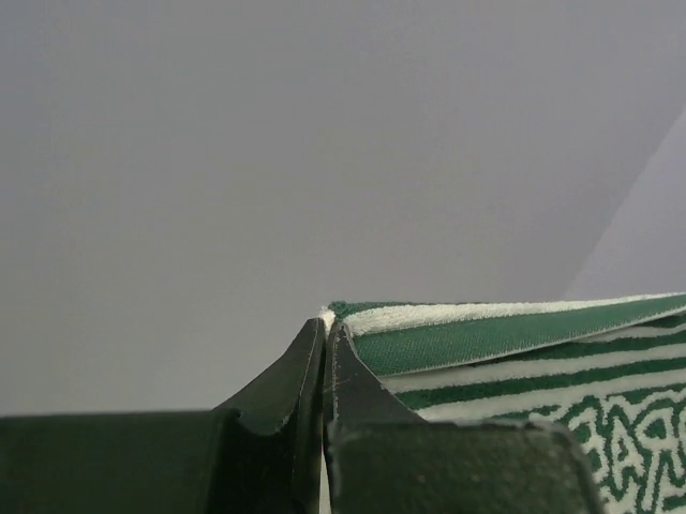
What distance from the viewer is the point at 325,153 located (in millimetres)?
466

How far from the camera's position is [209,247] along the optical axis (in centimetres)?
46.1

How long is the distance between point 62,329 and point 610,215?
0.862 m

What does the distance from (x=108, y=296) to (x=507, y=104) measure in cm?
51.9

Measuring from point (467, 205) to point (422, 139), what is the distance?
0.441ft

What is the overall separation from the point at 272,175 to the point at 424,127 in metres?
0.189

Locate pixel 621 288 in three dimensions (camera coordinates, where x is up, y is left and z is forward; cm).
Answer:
(-5.1, -49.2, 75.1)

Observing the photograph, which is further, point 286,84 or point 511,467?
point 286,84

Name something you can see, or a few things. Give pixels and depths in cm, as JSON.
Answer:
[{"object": "striped towel", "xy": [504, 343], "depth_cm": 17.0}]

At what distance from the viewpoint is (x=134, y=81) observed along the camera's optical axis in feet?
1.233

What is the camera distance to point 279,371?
0.097 m

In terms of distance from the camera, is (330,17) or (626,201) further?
(626,201)

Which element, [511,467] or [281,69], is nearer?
[511,467]

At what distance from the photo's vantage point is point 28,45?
33.6 cm

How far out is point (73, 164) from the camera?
1.291ft

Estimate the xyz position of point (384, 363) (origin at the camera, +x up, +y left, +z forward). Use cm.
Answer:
(-3.9, -1.3, 15.7)

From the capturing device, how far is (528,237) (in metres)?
0.694

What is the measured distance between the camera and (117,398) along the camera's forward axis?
0.517 m
